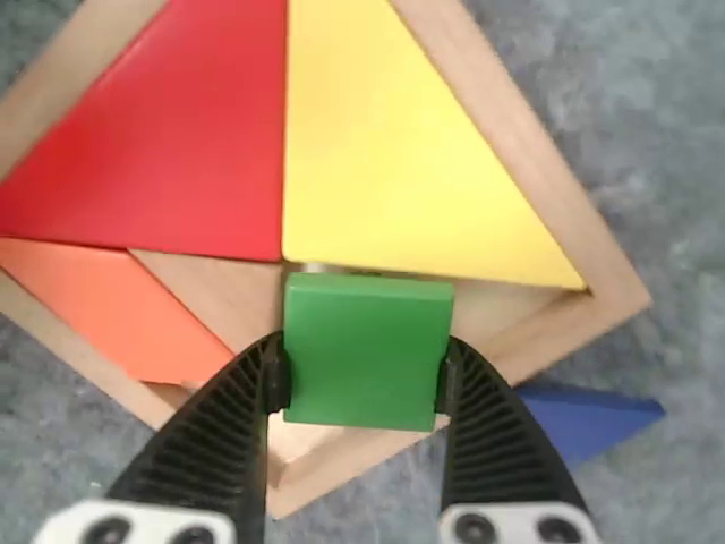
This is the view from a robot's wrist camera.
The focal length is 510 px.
Check whether the green square located at (366,337) measures more than 8 cm from side to side.
Answer:
no
